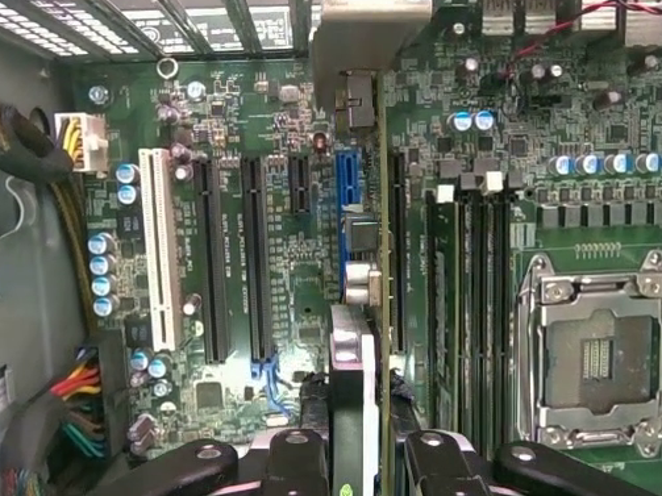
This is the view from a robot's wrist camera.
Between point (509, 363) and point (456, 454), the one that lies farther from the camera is point (509, 363).
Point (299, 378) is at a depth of 241mm.
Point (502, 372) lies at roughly 242mm from the camera.
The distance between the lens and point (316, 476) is 94mm.
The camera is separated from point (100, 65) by 219mm.
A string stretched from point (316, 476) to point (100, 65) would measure 198mm.
